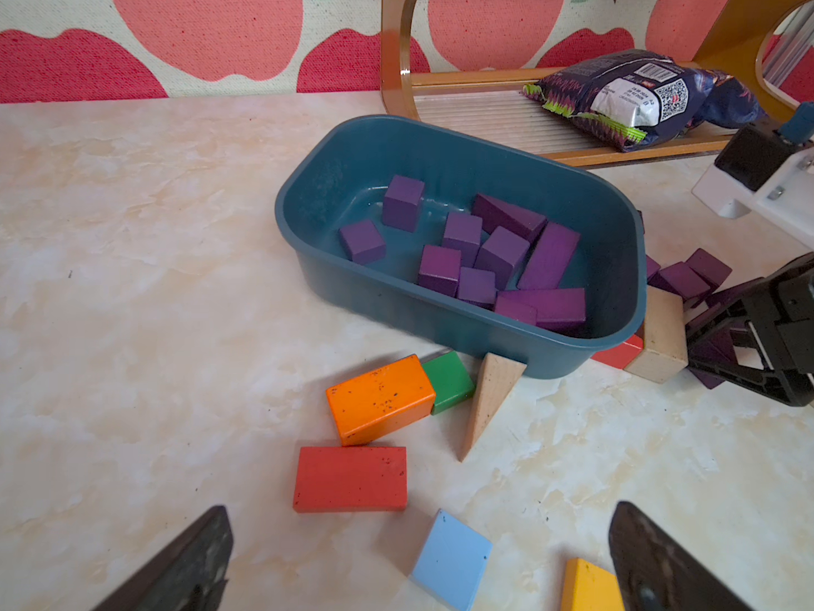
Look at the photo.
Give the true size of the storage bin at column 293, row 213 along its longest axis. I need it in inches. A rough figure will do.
about 9 in
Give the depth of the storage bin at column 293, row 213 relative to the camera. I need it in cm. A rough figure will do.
about 26 cm
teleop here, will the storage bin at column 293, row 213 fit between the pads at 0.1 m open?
nope
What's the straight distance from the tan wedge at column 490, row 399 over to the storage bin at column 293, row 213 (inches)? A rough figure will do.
about 7 in
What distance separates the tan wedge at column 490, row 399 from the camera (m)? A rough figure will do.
about 0.22 m
